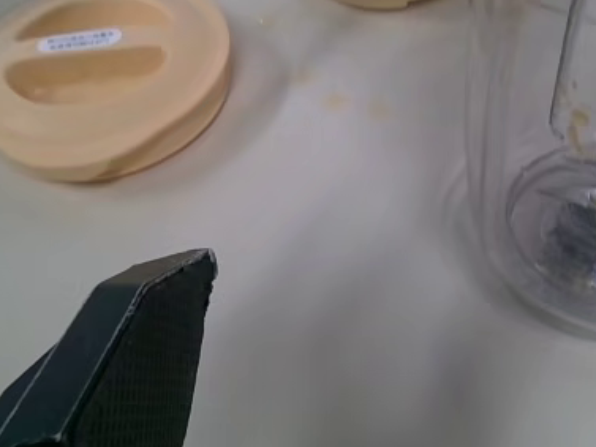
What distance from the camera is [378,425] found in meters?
0.186

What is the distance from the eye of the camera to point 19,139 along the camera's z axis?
10.22 inches

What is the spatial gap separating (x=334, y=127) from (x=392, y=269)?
7.7 centimetres

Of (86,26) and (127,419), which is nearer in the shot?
(127,419)

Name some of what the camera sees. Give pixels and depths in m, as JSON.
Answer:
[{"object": "peach lid", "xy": [92, 68], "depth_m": 0.288}]

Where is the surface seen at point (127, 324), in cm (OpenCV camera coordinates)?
(-1.9, 1.1, 7.1)

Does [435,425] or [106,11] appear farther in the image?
[106,11]

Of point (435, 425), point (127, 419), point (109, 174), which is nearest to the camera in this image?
point (127, 419)

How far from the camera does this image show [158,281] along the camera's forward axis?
8.0cm

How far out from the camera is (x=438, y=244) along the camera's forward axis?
0.750 feet

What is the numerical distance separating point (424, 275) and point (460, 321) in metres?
0.022

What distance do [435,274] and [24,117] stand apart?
0.594 feet

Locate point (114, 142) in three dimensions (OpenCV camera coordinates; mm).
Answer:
(-74, -33, 255)

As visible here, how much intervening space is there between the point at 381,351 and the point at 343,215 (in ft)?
0.195

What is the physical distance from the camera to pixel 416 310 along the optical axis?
212 mm

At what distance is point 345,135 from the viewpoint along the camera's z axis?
267mm

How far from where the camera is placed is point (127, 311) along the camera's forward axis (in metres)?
0.073

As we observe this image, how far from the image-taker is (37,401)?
0.062 metres
